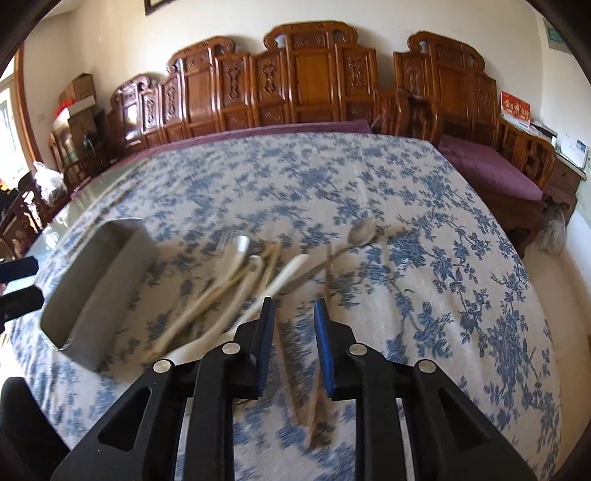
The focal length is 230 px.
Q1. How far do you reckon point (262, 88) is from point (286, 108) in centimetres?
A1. Around 19.0 cm.

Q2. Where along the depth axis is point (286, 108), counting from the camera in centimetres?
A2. I'd estimate 109.2 cm.

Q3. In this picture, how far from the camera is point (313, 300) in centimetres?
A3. 21.2 cm from the camera.

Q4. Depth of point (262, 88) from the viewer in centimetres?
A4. About 104.9 cm from the camera.

